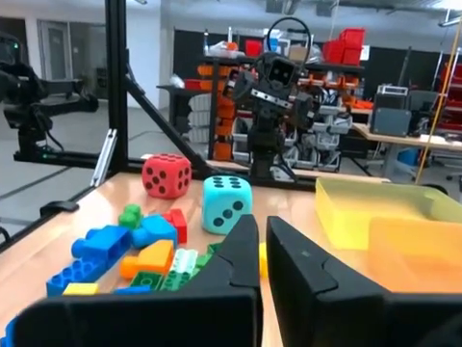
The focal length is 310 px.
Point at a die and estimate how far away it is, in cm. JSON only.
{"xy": [227, 191], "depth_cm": 50.9}
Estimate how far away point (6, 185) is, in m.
2.749
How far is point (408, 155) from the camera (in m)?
3.559
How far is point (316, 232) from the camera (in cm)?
56.1
